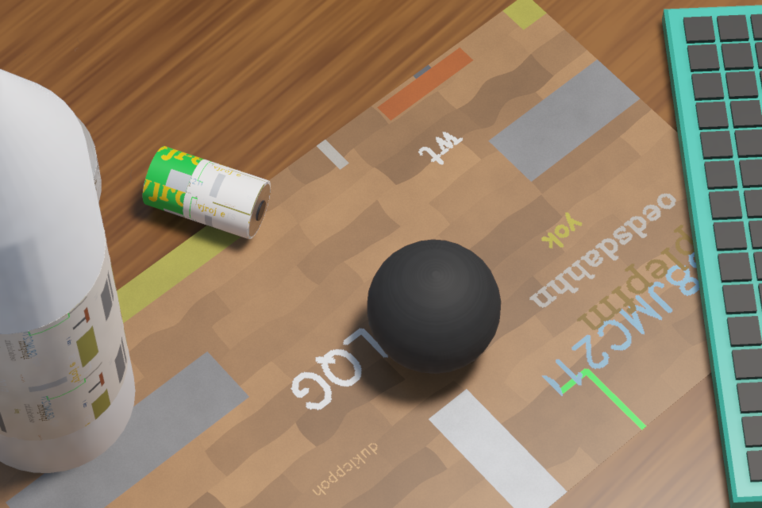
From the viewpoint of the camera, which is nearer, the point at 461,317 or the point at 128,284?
the point at 461,317

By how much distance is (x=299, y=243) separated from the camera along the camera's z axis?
1.220 metres

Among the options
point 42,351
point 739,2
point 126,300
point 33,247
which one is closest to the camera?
point 33,247

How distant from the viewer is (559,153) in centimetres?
124.8

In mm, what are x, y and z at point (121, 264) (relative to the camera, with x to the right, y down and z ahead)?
(-139, 6, 1213)

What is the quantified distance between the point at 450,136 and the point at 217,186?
0.139 m

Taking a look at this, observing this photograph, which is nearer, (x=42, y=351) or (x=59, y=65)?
(x=42, y=351)

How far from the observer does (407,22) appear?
1.291 meters

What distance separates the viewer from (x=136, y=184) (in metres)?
1.237

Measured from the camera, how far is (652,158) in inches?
49.10

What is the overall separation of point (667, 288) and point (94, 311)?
326mm

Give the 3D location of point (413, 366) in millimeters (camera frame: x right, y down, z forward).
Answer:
(17, 57, 1150)

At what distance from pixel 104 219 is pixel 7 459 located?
15.1 centimetres

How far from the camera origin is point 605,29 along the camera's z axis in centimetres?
128.9

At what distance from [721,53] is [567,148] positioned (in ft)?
0.340

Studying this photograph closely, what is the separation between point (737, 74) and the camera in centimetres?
125.5

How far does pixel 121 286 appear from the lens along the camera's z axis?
1.207m
